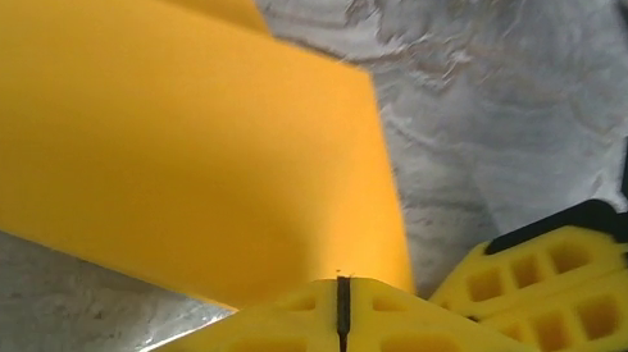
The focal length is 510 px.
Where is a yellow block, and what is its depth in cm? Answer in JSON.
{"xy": [126, 131], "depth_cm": 8.4}
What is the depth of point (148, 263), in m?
0.09
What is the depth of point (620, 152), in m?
0.25
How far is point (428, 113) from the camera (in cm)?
15.1
